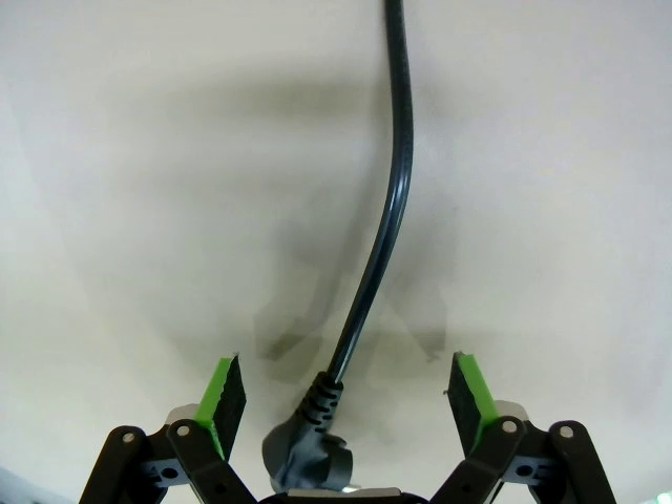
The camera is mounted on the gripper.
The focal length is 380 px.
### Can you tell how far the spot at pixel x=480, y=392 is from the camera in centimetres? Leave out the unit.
10.7

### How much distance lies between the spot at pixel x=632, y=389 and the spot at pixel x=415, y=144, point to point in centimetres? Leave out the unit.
18.8

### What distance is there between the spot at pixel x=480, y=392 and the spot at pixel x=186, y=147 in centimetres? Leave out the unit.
13.2

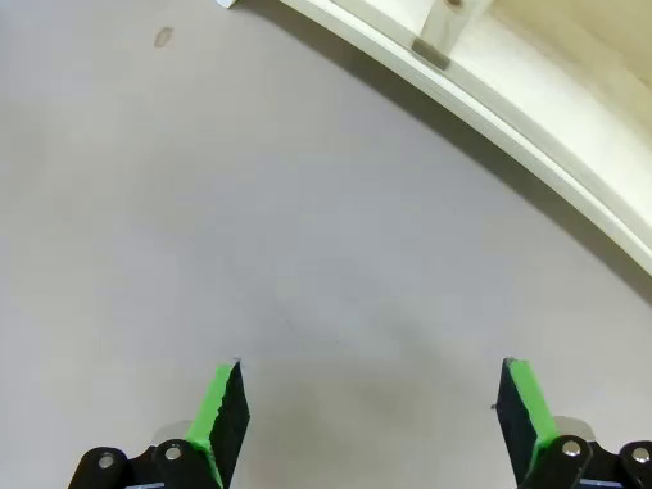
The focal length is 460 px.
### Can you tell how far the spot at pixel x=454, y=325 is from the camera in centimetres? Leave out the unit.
25.5

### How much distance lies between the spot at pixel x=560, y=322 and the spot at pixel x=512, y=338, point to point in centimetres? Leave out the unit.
3.4

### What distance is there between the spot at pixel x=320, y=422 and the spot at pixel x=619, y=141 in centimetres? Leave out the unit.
22.1

